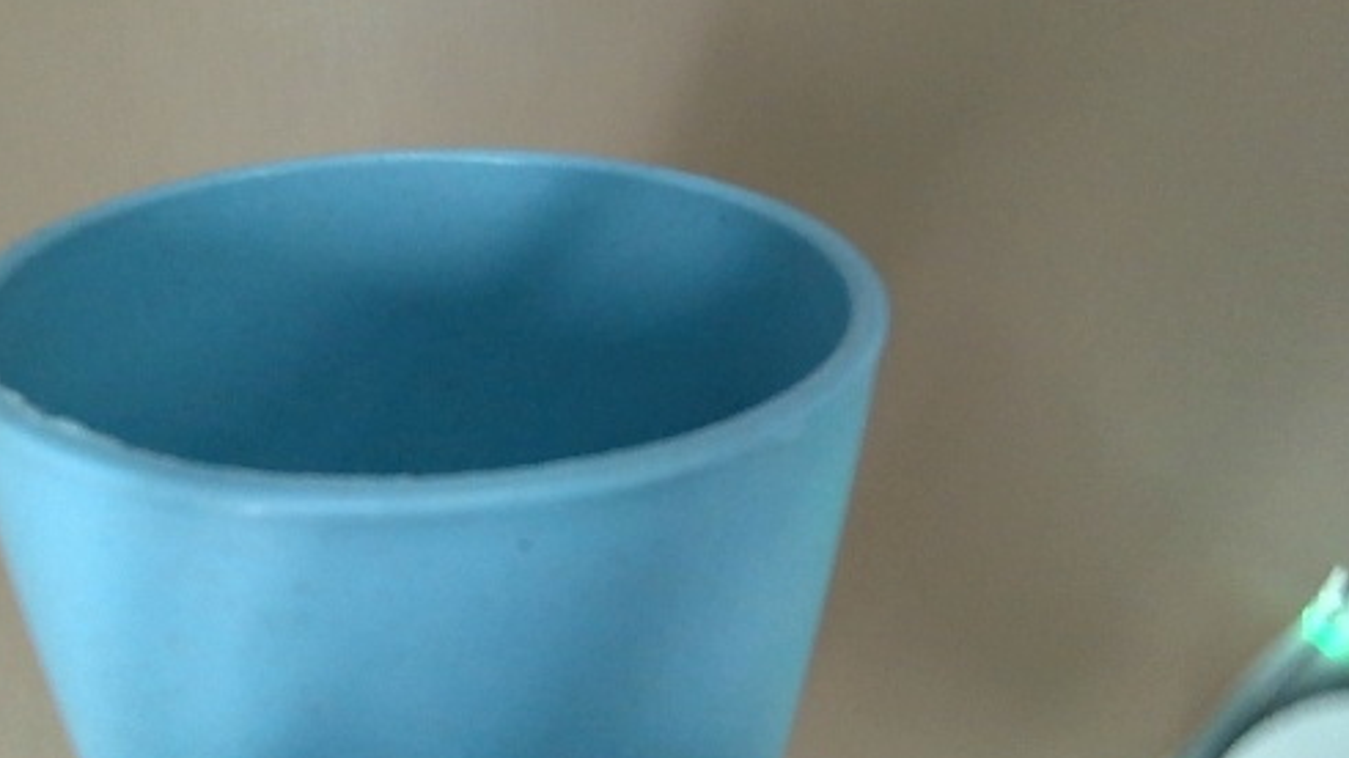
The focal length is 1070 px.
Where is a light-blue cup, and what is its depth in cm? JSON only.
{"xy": [493, 679], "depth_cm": 7.5}
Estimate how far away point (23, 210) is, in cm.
47.1
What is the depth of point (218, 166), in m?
0.465
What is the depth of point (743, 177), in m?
0.463
